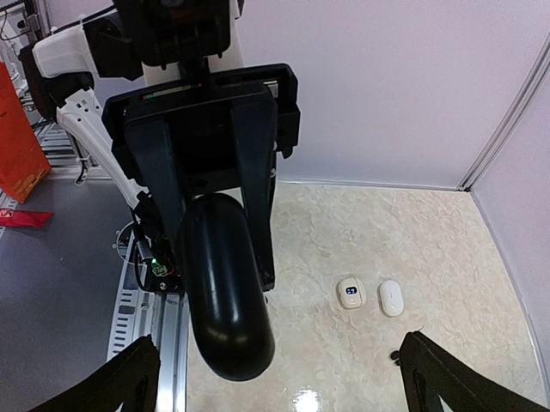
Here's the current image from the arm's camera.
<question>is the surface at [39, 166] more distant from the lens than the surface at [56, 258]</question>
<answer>Yes.</answer>
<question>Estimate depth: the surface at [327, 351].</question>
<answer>Approximately 41.4cm.</answer>
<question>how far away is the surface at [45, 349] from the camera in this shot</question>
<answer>Approximately 33.7cm.</answer>
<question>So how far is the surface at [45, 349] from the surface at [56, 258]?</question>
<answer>Approximately 17.7cm.</answer>
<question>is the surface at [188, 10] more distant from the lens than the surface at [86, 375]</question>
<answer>No.</answer>
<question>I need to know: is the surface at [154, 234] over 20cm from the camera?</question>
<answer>Yes.</answer>
